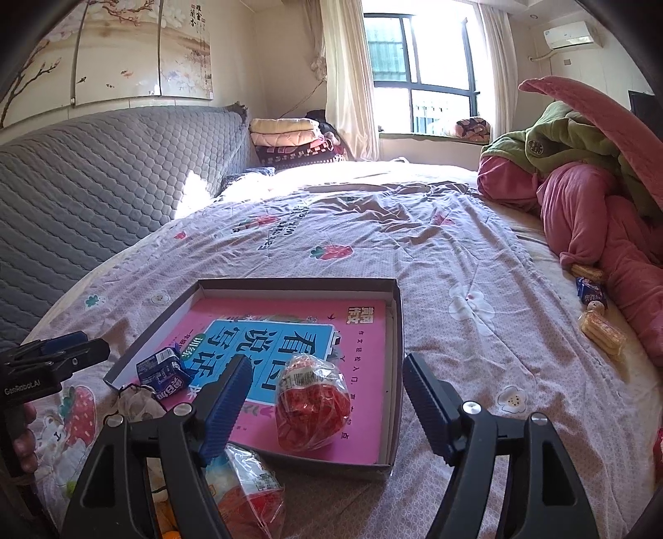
Who's closer to the camera, pixel [414, 456] or pixel [518, 343]? Reply in plain English.
=> Pixel [414, 456], I think.
Between pixel [417, 113] and pixel [414, 456], how far is it? Reply in plain English.
=> Around 144.4 in.
Is pixel [410, 413] at a shallower depth than pixel [489, 155]? Answer yes or no.
=> yes
Quick one: depth of pixel [417, 113]? Reply in plain English.
=> Its depth is about 103.6 in.
Please report the distance between the lens and pixel [496, 295]. Reply in plain English.
=> Pixel [496, 295] sits about 11.9 in away.
How far does pixel [115, 265] lie from the point of view of this shot? Reply in plain English.
=> I'd say 20.1 in.
Not the pixel distance, the real one: how far is pixel [410, 413] from pixel [518, 343]? Reply in plain English.
=> roughly 6.2 in
How far off is pixel [115, 265] from pixel [489, 155]? Reply in plain English.
=> Straight line: 49.9 in.
